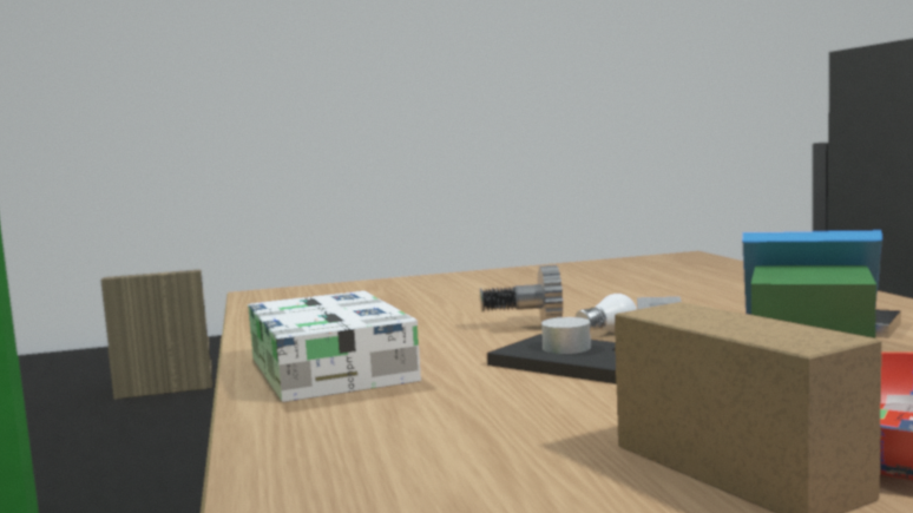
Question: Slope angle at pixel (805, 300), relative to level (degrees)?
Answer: 90

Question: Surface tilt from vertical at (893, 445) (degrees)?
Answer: 15

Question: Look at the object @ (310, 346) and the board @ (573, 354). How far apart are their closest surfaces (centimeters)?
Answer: 5

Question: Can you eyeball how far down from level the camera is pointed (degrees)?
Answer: 7

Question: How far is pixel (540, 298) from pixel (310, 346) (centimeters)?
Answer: 22

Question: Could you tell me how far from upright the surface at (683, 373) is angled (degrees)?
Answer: 0

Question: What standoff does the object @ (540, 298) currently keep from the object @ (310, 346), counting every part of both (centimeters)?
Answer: 9

